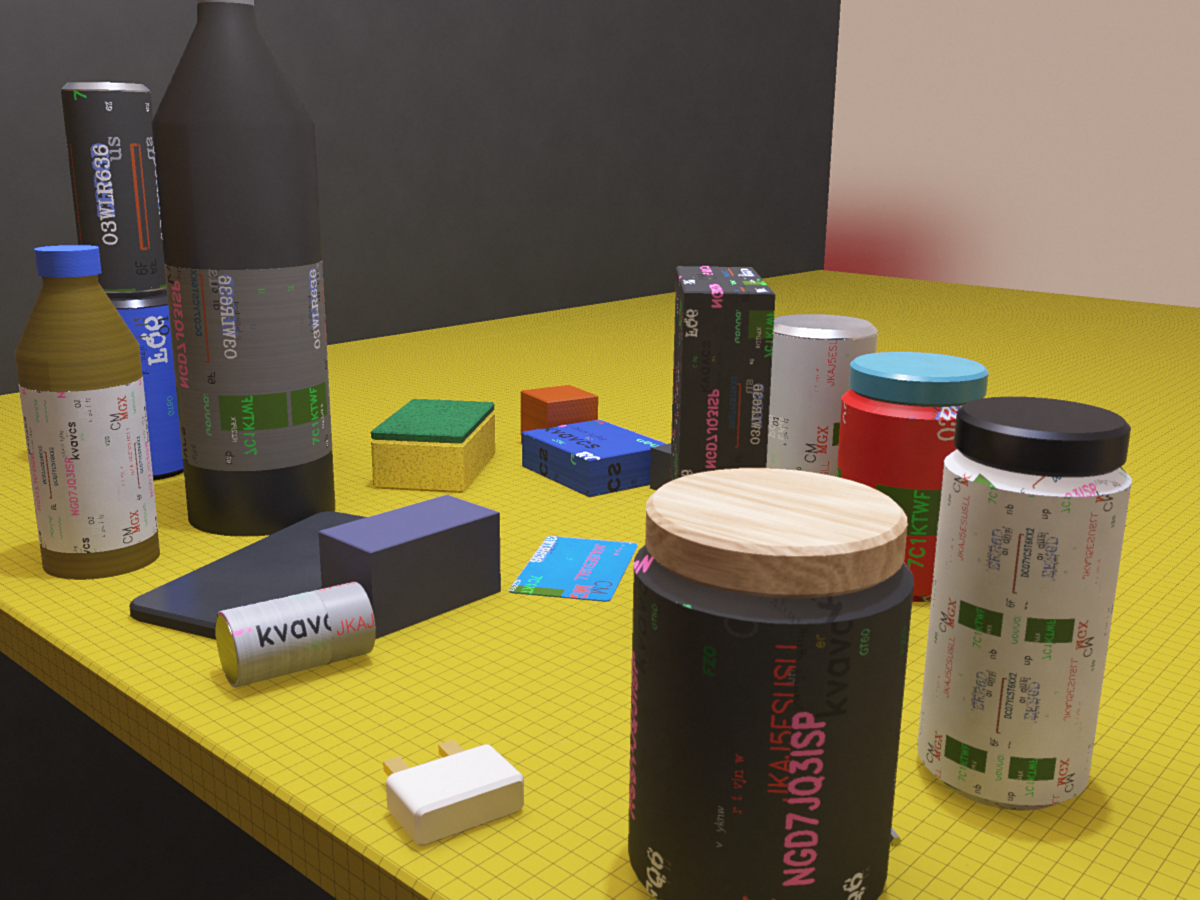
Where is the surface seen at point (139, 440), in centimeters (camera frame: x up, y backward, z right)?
(0.5, -60.4, -24.4)

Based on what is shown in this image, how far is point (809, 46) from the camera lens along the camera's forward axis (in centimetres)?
183.8

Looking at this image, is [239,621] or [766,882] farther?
[239,621]

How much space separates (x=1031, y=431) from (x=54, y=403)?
463 mm

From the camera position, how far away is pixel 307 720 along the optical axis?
18.09 inches

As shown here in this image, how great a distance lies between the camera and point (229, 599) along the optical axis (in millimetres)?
556

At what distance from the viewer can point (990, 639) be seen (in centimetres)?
38.6

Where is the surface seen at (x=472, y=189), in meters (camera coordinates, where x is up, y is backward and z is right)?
(0.313, -1.365, -0.153)

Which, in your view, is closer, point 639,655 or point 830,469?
point 639,655

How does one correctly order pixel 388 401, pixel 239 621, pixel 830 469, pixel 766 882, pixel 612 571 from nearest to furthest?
pixel 766 882, pixel 239 621, pixel 612 571, pixel 830 469, pixel 388 401

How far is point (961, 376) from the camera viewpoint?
0.552m

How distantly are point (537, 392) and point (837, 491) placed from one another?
51.4 cm

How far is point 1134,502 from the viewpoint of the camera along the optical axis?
2.443ft

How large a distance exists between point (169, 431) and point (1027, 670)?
583 mm

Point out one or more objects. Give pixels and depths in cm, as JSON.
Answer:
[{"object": "plug", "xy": [452, 792], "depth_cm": 38.4}, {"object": "jar", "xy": [767, 687], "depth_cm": 30.8}]

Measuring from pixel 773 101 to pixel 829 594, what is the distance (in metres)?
1.612

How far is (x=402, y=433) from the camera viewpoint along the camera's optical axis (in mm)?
741

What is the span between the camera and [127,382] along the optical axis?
59.1cm
